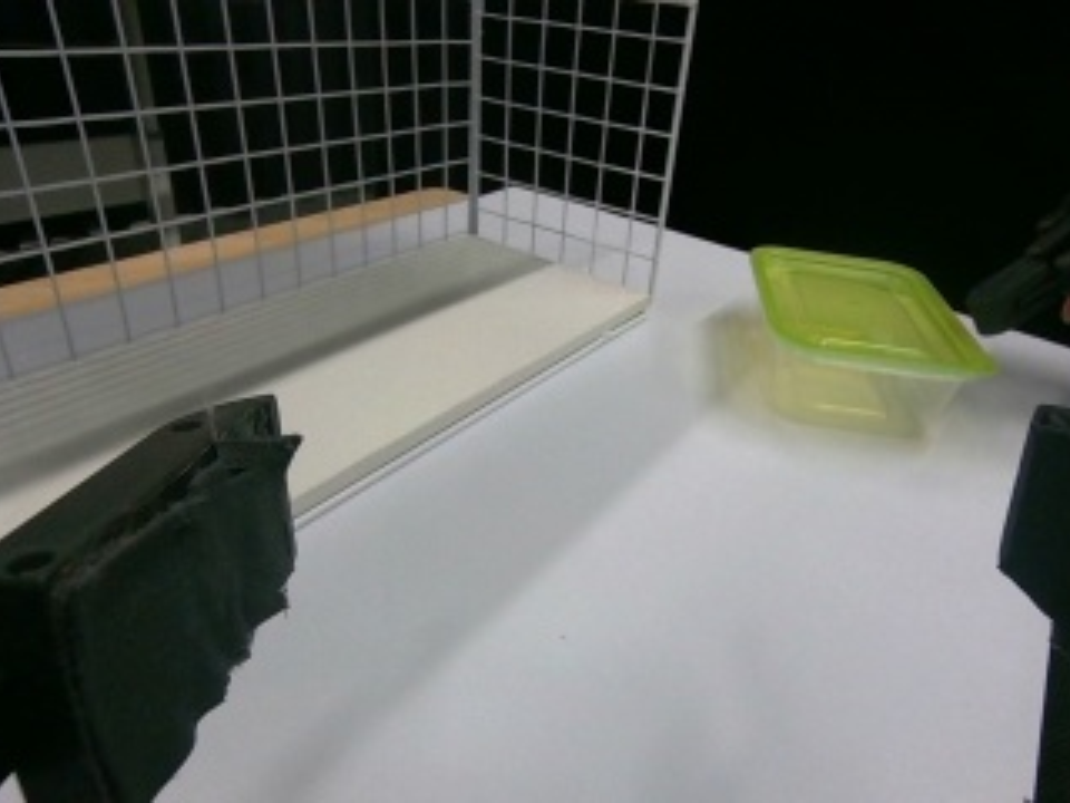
If the lime-green lid were shoved to the right across the picture, would it head toward the middle or the edge? Answer: the edge
If you counted objects on each side of the photo's vertical midline, which side's count, right or left, would leave out the lime-green lid? Answer: left
